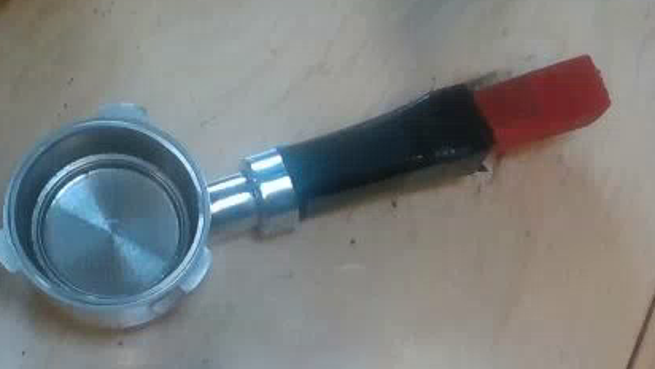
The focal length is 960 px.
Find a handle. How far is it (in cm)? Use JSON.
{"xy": [441, 129], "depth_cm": 32.0}
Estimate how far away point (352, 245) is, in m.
0.332
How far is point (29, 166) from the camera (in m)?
0.287
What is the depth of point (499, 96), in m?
0.329
